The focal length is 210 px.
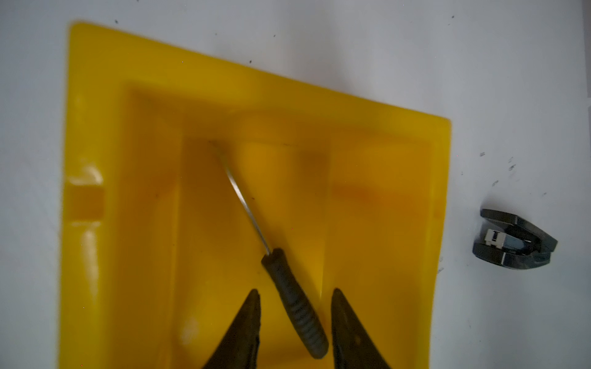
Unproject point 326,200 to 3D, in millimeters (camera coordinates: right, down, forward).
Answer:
(24, 14, 153)

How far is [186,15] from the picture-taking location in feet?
0.383

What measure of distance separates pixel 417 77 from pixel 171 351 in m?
0.261

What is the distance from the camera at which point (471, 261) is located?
8.88 inches

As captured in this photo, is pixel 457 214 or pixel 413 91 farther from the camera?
pixel 457 214

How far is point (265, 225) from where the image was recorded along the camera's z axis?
138 millimetres

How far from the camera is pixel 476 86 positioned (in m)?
0.213

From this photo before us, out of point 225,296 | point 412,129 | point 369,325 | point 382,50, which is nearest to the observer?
point 412,129

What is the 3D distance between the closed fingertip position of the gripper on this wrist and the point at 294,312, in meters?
0.046

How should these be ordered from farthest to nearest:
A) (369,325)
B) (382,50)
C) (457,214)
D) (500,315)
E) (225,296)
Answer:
(500,315) → (457,214) → (382,50) → (225,296) → (369,325)

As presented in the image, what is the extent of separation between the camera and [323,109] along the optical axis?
6.5cm

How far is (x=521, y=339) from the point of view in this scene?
27.6 cm

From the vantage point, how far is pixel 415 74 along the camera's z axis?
0.181 meters

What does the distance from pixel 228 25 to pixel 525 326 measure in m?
0.470

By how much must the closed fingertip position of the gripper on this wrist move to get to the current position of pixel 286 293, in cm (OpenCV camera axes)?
(-0.4, 1.6, 3.7)

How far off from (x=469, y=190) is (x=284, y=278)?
215 mm

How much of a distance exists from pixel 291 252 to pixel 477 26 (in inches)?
10.91

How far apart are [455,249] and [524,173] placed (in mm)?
147

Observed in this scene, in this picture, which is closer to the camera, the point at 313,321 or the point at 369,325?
the point at 369,325

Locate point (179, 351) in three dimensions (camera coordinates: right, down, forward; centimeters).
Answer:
(-6.8, 9.6, 12.3)

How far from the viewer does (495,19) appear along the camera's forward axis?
8.67 inches

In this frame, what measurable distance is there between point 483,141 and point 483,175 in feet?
0.111

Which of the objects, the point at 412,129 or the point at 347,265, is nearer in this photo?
the point at 412,129

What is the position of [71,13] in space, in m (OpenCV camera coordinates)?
(-0.107, -0.075, 0.099)

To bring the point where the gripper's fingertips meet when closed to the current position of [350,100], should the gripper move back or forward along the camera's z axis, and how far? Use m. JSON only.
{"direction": "back", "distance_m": 0.026}

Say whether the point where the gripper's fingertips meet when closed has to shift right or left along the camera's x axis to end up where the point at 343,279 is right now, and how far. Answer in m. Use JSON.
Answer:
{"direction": "right", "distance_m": 0.032}

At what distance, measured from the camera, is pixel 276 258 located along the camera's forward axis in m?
0.133
